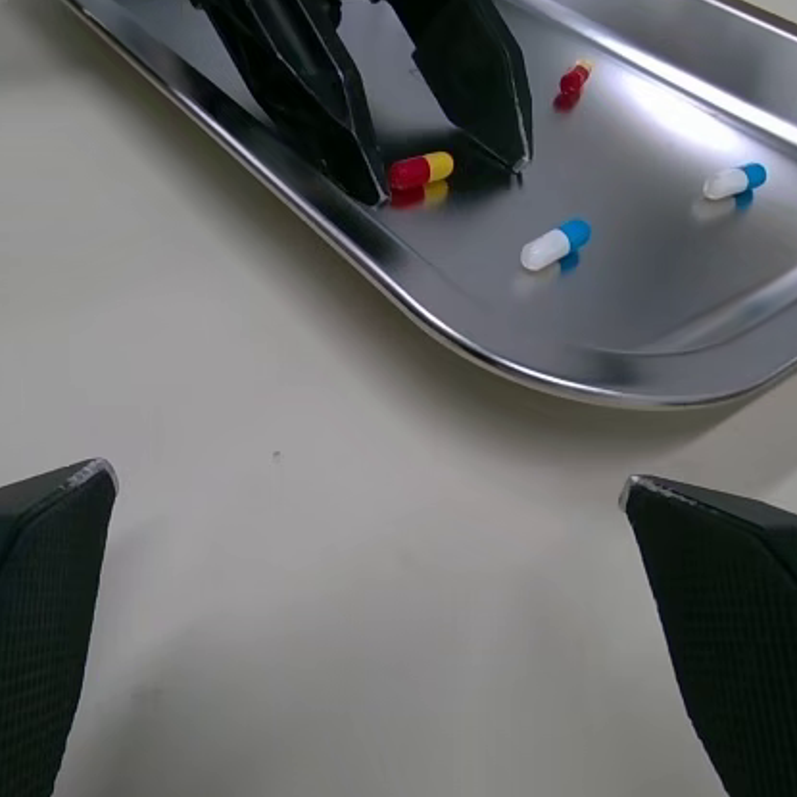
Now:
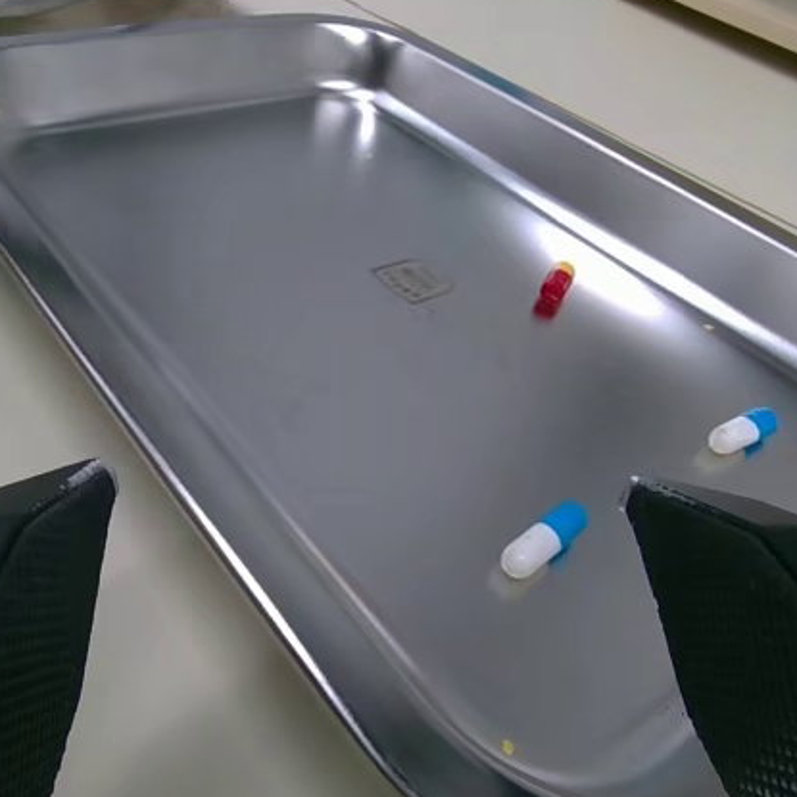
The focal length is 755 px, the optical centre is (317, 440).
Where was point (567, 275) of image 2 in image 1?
[584, 70]
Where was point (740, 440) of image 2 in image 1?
[730, 187]
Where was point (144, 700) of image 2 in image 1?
[252, 337]
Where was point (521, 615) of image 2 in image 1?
[537, 295]
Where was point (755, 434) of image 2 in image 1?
[745, 183]
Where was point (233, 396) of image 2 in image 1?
hidden
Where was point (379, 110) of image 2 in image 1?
out of view
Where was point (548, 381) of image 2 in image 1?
[565, 150]
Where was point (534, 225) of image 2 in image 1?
[558, 38]
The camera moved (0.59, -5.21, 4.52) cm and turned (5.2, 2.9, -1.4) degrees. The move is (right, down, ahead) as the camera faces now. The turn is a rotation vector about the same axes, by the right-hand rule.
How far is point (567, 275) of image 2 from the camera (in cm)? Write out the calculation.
In image 1: (584, 70)
Lens distortion: small
With the camera's turn undone = (584, 70) rotated by (-5.2, -2.9, 1.4) degrees = (540, 162)
Disparity in y = 162 - 275 = -113 px
Pixels from centre = 162 - 440 = -278 px
Depth = (focal length * move down - pixels from centre * move ahead) / disparity = (755 * (-5.21) - (-278) * 4.52) / (-113) = (-3933.55 - (-1256.56)) / (-113) = -2676.99 / (-113) = 23.7 cm
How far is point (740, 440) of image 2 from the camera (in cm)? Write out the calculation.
In image 1: (730, 187)
Lens distortion: small
With the camera's turn undone = (730, 187) rotated by (-5.2, -2.9, 1.4) degrees = (677, 276)
Disparity in y = 276 - 440 = -164 px
Pixels from centre = 276 - 440 = -164 px
Depth = (focal length * move down - pixels from centre * move ahead) / disparity = (755 * (-5.21) - (-164) * 4.52) / (-164) = (-3933.55 - (-741.28)) / (-164) = -3192.27 / (-164) = 19.5 cm
